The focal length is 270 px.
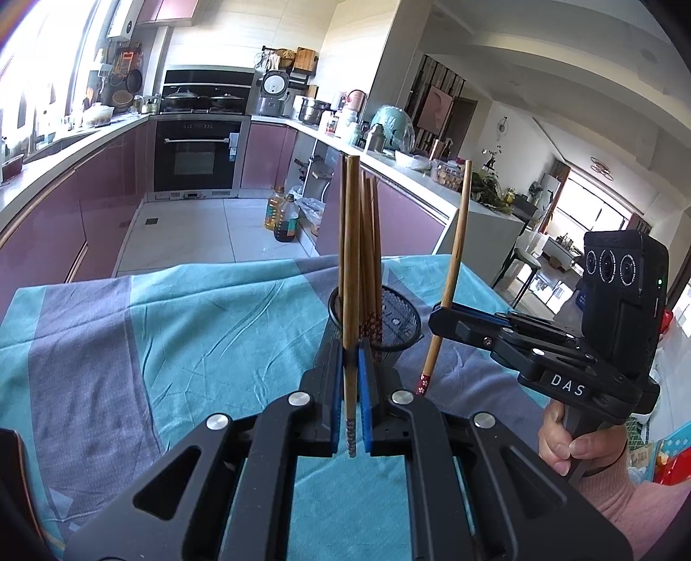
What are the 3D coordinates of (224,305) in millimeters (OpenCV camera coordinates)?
(-145, 30, 291)

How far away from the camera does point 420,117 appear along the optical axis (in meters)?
3.00

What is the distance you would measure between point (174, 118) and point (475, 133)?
4.26 m

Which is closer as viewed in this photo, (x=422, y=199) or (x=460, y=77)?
(x=422, y=199)

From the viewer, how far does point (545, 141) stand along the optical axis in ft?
13.32

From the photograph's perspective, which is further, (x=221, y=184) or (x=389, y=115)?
(x=221, y=184)

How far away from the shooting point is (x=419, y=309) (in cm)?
40.4

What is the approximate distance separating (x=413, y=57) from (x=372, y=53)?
0.31 metres

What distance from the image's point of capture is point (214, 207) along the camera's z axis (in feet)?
6.50

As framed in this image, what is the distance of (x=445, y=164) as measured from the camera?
103.2 centimetres

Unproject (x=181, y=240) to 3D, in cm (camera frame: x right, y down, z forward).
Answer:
(-110.8, -26.7, 151.5)

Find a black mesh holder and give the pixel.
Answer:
(397, 321)

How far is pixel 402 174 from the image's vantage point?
930 millimetres

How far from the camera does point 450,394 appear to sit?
283 mm

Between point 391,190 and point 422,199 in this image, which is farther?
point 391,190

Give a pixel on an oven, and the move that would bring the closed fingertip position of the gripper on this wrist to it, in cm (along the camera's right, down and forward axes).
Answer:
(198,156), offset (-123.4, -106.1, 164.6)

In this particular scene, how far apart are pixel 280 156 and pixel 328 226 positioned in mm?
1090

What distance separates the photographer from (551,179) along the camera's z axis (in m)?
4.36
